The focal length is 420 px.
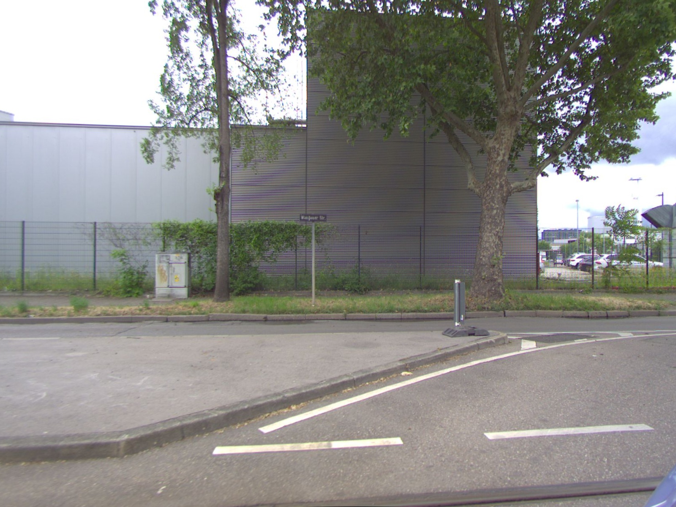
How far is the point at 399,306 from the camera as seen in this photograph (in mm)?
12241

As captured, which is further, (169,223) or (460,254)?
(460,254)

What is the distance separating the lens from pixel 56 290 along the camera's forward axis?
15.9 meters

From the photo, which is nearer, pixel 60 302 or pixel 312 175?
pixel 60 302

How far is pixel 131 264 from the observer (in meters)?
19.5

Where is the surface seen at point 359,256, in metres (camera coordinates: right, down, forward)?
(1.03, 0.13, 19.52)

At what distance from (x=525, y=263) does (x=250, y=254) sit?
42.6 ft

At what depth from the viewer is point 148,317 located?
11.6 meters

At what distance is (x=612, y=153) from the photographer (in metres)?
17.3

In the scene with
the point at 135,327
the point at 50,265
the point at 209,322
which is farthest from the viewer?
the point at 50,265

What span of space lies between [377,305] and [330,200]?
8229mm

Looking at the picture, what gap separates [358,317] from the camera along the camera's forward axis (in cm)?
1193

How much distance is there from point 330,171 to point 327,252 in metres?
3.61

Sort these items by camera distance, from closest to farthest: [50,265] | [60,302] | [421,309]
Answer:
[421,309]
[60,302]
[50,265]

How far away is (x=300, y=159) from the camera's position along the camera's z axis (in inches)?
763

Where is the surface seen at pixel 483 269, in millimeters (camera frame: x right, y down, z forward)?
(4530, 487, 12790)

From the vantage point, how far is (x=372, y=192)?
19539mm

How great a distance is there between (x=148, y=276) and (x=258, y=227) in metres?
4.94

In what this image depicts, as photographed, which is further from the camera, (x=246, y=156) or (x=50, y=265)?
(x=50, y=265)

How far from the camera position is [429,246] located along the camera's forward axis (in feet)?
64.6

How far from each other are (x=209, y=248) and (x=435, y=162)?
1096 cm

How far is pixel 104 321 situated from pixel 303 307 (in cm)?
527

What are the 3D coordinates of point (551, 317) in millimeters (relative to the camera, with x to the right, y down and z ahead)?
(6075, 1741, 11672)
